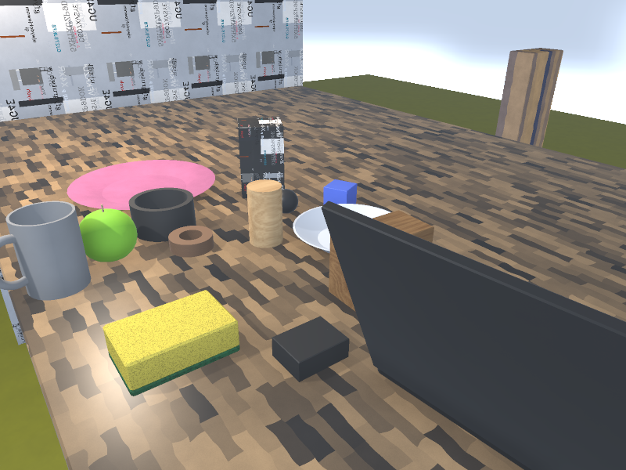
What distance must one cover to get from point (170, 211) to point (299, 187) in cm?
28.0

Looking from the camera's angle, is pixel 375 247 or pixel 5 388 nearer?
pixel 375 247

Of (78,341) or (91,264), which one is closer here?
(78,341)

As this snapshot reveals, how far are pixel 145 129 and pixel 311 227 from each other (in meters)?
0.732

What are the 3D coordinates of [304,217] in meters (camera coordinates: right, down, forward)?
(-0.012, -0.026, 0.741)

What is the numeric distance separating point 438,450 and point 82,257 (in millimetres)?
449

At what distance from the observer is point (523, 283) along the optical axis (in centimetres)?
25.1

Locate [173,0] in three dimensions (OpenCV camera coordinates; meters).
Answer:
(-0.418, -0.701, 1.478)

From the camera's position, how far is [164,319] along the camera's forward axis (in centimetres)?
48.4

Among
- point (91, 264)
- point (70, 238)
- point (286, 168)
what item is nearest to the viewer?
point (70, 238)

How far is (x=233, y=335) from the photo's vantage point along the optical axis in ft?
1.595

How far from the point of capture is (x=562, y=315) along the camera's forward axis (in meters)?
0.237

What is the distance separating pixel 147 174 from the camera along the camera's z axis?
3.123 ft

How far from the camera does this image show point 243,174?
0.840 meters

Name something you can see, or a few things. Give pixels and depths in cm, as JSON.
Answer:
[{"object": "plate", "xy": [138, 179], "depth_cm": 92.7}, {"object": "sponge", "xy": [170, 341], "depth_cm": 45.5}, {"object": "cylinder", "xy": [264, 213], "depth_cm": 67.3}, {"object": "ball", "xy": [289, 200], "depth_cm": 77.9}]

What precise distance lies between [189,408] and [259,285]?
8.02 inches

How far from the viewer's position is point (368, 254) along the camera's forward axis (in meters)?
0.337

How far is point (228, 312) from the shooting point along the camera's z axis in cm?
49.5
